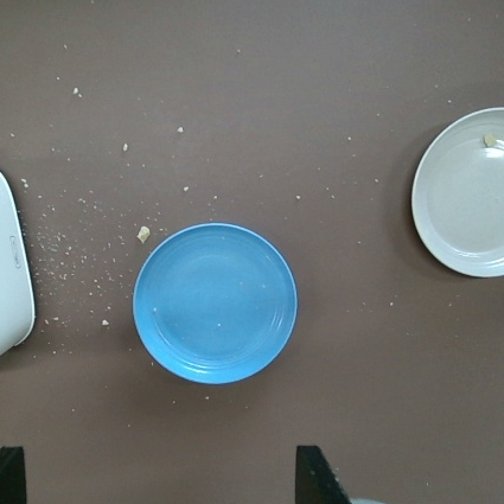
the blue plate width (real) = 7.7 inches
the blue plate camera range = 22.6 inches
